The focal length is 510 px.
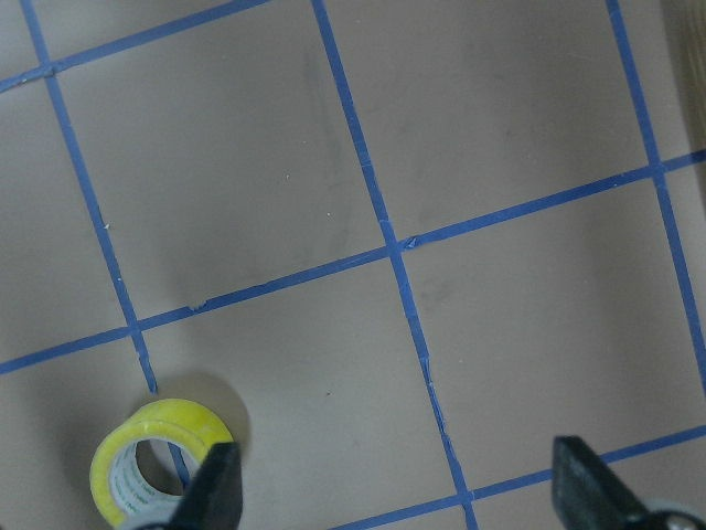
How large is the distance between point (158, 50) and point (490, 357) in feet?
1.304

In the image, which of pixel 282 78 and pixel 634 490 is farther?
pixel 634 490

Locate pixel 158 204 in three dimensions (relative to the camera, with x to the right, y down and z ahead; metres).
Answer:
(-0.175, -0.054, 0.456)

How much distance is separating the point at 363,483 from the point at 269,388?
0.409ft

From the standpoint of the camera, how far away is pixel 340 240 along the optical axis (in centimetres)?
45.6

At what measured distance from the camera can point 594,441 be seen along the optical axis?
0.469 meters

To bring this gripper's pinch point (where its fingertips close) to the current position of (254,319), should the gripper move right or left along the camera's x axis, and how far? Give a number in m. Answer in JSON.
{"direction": "left", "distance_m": 0.103}

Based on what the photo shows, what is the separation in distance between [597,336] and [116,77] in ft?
1.580

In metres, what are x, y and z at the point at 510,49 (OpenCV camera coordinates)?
(0.132, -0.184, 0.437)

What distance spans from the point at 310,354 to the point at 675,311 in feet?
1.078

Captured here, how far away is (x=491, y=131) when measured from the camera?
444 millimetres

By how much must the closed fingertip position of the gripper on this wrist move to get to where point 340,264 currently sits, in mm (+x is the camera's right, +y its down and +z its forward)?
(-25, -58, 298)

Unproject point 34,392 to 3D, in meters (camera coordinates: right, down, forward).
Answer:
(-0.299, 0.119, 0.477)

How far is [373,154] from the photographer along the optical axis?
1.469 feet

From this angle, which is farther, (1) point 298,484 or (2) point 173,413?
(1) point 298,484

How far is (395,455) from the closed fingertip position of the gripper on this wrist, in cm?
33.7

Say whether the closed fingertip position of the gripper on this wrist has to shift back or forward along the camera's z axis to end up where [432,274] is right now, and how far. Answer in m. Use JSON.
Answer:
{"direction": "forward", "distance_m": 0.297}

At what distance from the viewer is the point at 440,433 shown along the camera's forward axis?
47.1 centimetres

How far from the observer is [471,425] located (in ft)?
1.542

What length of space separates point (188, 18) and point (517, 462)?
492mm

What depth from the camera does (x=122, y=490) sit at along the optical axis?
448 millimetres

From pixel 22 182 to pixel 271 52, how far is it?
25.1cm

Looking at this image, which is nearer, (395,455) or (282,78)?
(282,78)

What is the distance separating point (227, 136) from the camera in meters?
0.449

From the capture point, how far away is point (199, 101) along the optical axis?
0.446 metres
